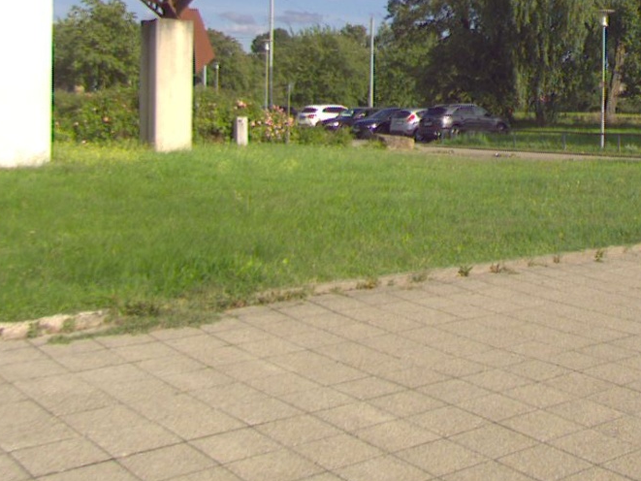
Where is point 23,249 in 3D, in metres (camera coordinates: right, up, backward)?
(-2.15, -0.04, -7.62)

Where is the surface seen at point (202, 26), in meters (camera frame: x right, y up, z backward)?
(-2.21, 3.89, -18.44)

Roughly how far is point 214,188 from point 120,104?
46.4 feet

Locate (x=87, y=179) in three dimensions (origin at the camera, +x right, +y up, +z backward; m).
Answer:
(-2.80, 0.74, -12.41)

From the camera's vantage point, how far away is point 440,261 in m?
7.60

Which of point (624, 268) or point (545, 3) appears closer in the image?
point (624, 268)

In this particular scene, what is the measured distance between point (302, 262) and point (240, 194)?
15.0 ft

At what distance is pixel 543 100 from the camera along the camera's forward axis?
4742 centimetres

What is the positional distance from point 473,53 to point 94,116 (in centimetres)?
2830

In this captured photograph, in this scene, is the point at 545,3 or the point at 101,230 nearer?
the point at 101,230

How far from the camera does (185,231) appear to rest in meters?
8.34

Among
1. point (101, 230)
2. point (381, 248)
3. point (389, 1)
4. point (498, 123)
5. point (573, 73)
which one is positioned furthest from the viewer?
point (389, 1)

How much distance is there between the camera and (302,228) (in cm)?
863

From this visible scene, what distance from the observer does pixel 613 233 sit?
29.1 feet

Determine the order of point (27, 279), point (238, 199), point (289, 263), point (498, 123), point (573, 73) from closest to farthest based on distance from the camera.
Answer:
point (27, 279)
point (289, 263)
point (238, 199)
point (498, 123)
point (573, 73)

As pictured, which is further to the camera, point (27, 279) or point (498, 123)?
point (498, 123)

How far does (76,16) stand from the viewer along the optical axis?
4199cm

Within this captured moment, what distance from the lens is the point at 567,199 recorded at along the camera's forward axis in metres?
11.2

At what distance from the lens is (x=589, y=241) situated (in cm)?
856

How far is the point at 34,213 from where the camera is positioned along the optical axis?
371 inches

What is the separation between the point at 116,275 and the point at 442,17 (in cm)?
5456

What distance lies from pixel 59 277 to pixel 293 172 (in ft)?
23.5

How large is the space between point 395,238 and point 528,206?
2.69m
